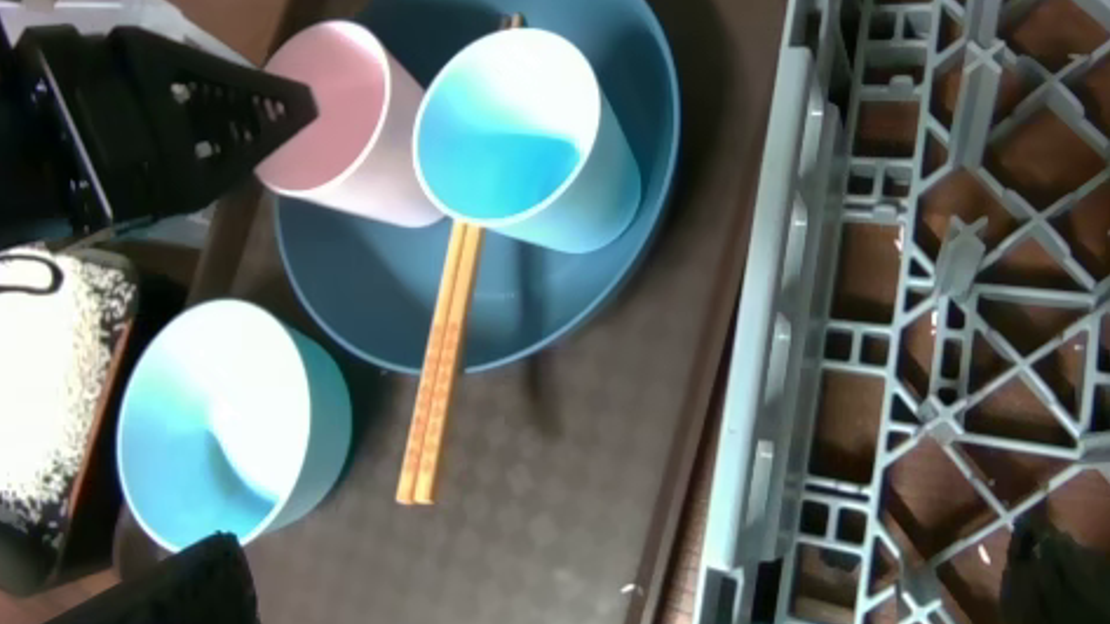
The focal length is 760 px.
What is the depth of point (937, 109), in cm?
30.3
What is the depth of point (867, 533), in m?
0.281
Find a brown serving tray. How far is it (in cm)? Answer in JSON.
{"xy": [468, 606], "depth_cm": 34.4}
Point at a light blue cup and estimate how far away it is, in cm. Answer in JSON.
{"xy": [233, 428], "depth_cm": 40.9}
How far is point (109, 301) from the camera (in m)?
0.462
